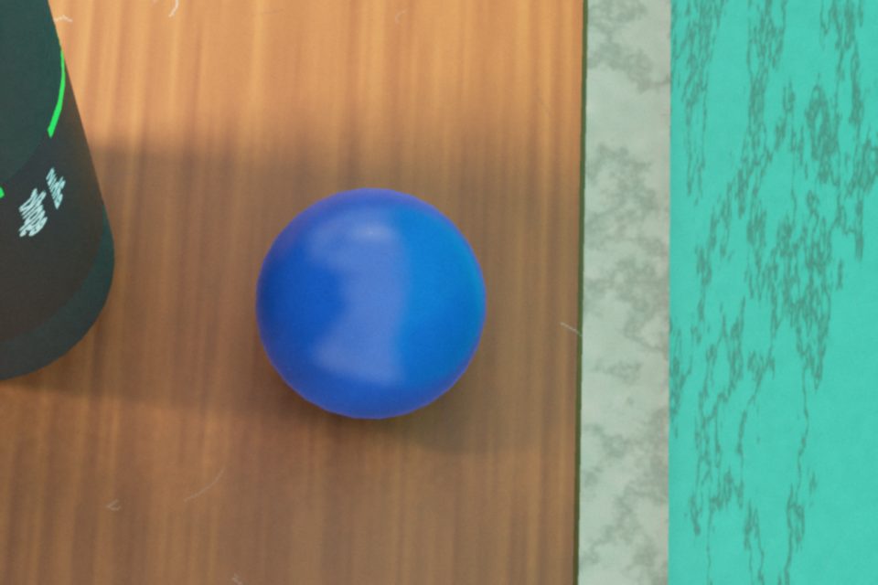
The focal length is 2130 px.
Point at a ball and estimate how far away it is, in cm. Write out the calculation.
Position in the image: (370, 303)
Endpoints: (370, 188), (370, 418)
Span in the image = 418 - 188 = 230 px
True span ≈ 6.5 cm
Depth = focal length × true span / span in the image = 2130 × 6.5 / 230 = 60.2 cm
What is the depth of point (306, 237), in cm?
59.4
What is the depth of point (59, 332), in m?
0.62
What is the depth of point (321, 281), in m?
0.59
